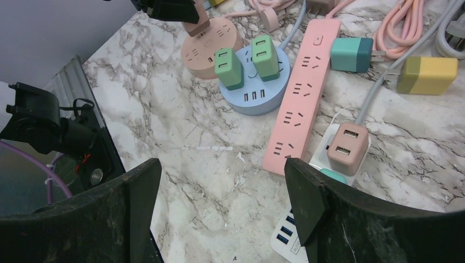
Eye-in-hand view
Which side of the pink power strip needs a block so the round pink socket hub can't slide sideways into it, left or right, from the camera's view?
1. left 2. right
1. left
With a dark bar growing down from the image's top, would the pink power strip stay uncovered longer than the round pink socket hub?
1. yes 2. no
1. yes
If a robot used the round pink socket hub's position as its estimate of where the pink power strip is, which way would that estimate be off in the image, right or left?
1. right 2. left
2. left
